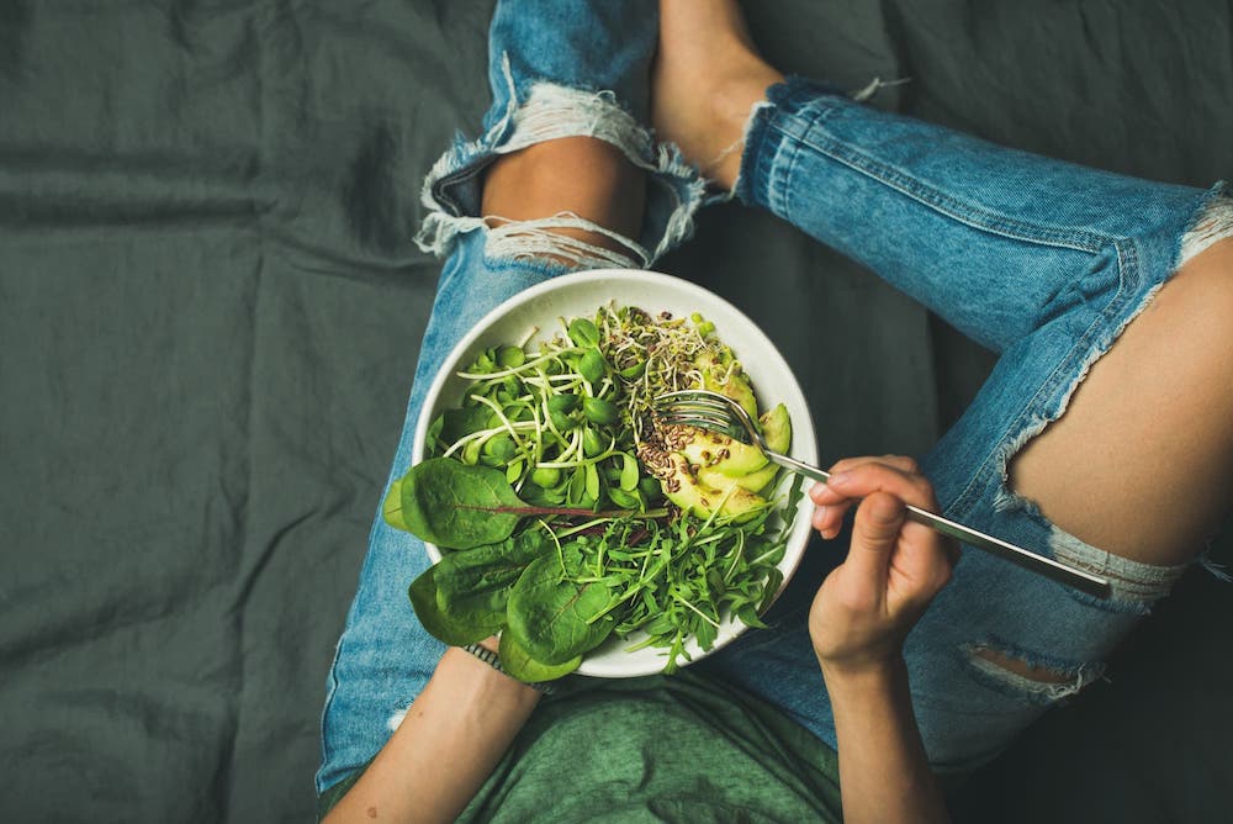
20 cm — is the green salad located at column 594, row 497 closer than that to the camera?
no
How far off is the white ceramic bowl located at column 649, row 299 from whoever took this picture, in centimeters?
Approximately 54.9 cm.
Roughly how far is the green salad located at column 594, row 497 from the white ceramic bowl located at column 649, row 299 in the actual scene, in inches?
About 3.9 in apart.
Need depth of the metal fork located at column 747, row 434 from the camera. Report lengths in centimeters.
Maybe 51.0 cm.
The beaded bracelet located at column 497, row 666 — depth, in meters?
0.561 m, roughly.
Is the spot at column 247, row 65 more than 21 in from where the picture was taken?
yes
